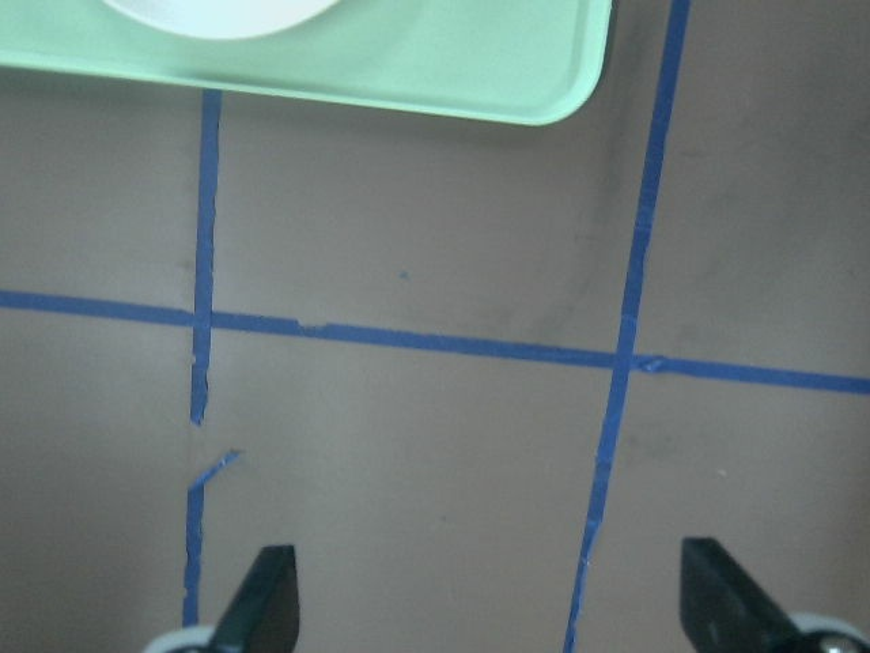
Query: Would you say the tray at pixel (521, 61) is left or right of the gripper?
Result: Right
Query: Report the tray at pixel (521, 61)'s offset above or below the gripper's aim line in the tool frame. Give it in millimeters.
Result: Up: 180 millimeters
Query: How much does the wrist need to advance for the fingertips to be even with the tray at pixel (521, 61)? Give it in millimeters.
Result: Roughly 193 millimeters
